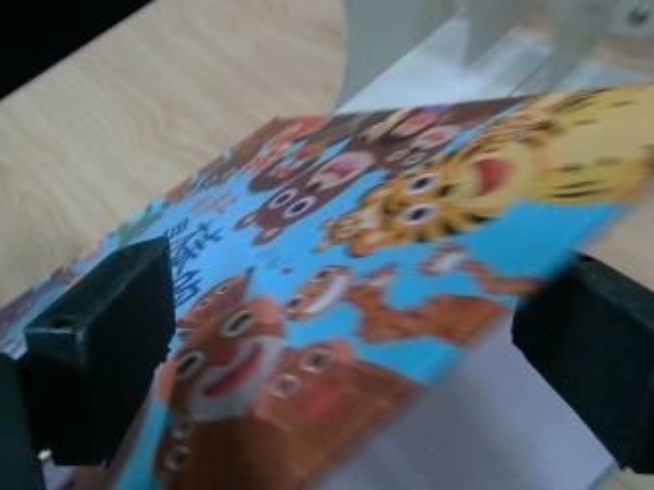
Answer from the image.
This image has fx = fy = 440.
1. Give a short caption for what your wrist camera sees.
Illustrated animal book between gripper jaws
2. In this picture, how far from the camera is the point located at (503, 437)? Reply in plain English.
18.4 cm or so.
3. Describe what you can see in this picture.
A book or booklet with colorful cartoon animals on a blue background sits between two black gripper jaws, with a light wood surface and a white object with upright parts behind it.
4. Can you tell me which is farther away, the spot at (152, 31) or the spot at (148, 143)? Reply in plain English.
Probably the spot at (152, 31).
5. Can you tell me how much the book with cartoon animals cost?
I can't tell its price from the photo.
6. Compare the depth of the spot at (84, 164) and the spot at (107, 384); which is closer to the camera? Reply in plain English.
The spot at (107, 384) is in front.
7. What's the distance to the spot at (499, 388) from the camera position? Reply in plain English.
It's roughly 19.5 cm from the lens.
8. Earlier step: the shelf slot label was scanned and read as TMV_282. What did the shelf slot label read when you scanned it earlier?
TMV_282
